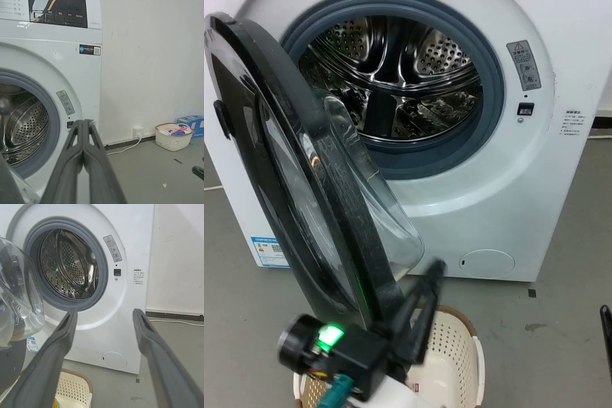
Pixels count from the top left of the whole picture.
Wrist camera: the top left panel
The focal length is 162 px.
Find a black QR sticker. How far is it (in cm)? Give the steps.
Position in the image: (89, 50)
Opposite edges: (79, 49), (100, 50)
Apparent size = √((100 − 79)² + (50 − 49)²) = 21 px
True size ≈ 6.0 cm
Depth = focal length × true size ÷ apparent size = 162 × 6.0 ÷ 21 = 46.3 cm
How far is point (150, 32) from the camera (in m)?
1.09
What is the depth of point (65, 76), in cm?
44.2
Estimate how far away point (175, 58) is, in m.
1.25
